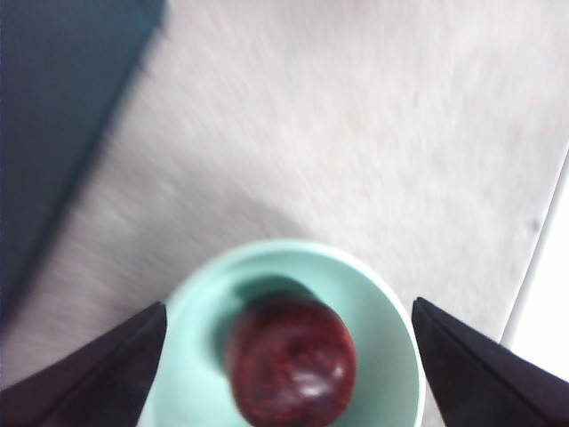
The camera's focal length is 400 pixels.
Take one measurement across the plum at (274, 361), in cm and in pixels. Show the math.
Physical size: about 6.1 cm
Edges: (226, 361), (356, 361)
Apparent size = 356 - 226 = 130 px
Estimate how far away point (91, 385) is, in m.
0.084
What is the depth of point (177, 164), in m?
0.221
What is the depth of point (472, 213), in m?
0.248
